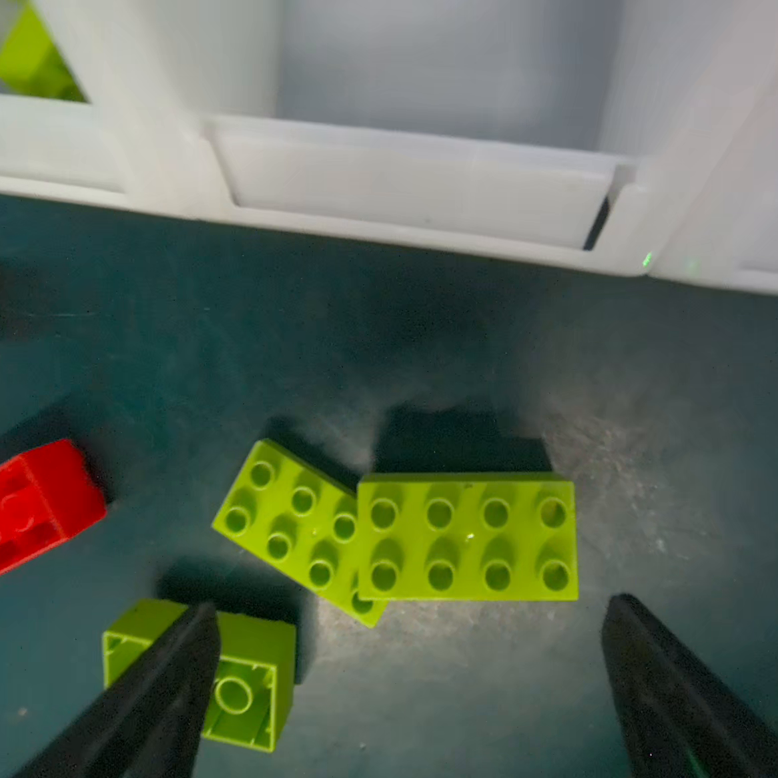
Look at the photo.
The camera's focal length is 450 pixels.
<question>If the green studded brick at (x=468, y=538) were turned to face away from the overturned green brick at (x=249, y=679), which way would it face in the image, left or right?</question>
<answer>right</answer>
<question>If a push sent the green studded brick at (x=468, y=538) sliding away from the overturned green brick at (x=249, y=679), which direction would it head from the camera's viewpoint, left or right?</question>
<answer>right</answer>
